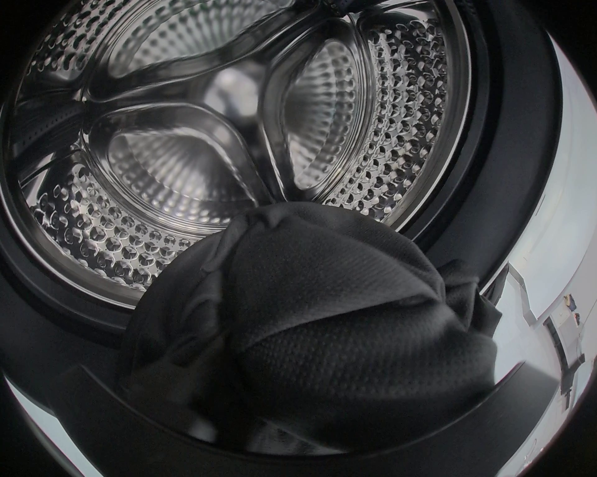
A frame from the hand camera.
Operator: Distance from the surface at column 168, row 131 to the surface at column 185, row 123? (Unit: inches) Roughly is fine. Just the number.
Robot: 1
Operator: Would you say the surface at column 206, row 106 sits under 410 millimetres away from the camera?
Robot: Yes.
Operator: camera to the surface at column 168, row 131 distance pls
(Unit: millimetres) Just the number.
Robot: 171
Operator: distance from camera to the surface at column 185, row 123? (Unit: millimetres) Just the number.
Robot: 174
